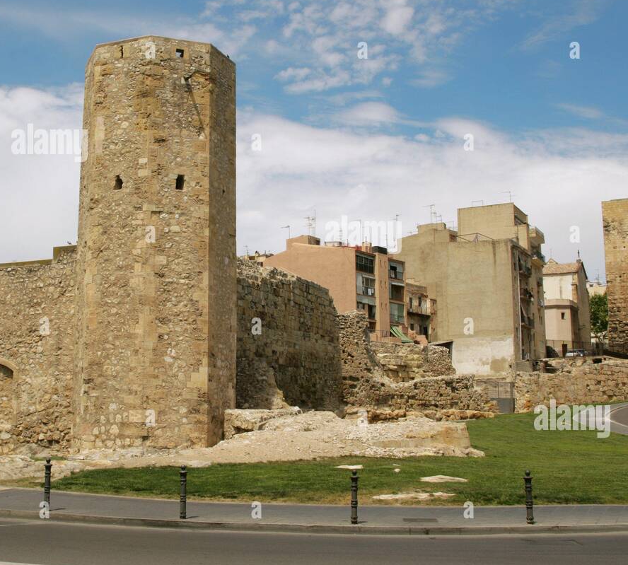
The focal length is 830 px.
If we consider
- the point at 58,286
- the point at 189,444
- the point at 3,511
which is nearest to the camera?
the point at 3,511

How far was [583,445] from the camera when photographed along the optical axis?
1056 inches

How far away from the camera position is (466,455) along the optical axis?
2078cm

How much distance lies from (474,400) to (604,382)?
1999 centimetres

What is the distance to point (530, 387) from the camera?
49.6 m

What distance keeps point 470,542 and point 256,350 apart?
54.2 ft

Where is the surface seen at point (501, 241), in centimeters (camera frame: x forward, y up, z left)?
(6875, 346, -1575)

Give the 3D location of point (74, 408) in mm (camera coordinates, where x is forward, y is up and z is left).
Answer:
(22325, -3321, 6309)

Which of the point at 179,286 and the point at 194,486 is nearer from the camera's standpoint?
the point at 194,486

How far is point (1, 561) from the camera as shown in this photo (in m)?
9.54

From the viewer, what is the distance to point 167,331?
21428 millimetres

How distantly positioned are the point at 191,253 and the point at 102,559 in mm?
12864

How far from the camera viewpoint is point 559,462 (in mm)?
20917

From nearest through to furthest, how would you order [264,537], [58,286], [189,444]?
[264,537] < [189,444] < [58,286]

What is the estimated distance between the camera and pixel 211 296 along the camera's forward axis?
22.0 metres

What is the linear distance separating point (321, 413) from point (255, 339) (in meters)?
4.43

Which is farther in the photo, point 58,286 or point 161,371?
point 58,286

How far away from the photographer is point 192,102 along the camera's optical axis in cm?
2241

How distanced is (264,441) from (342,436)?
198cm

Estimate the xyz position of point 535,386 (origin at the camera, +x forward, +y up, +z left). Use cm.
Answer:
(5008, -638, -1360)

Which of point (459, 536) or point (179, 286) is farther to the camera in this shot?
point (179, 286)

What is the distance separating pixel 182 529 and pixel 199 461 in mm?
7040

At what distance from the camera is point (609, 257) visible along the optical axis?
2905 inches
